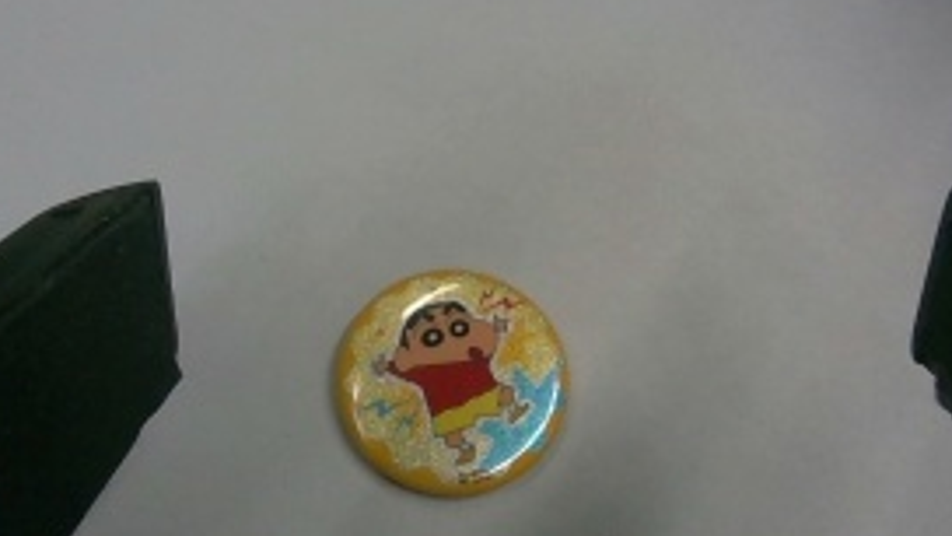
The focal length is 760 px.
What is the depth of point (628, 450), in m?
0.14
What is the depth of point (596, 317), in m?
0.16
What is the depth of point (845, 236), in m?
0.18
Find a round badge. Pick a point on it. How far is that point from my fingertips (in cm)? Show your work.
Where the fingertips would meet: at (537, 233), depth: about 11.4 cm
Round badge: at (453, 376), depth: about 14.5 cm
Forward = object depth - fingertip depth = 14.5 - 11.4 = 3.1 cm
Right of the fingertips: about -1.3 cm
Down from the fingertips: about 2.9 cm
Distance = sqrt(forward^2 + right^2 + down^2) = sqrt(3.1^2 + (-1.3)^2 + 2.9^2) = 4.4 cm
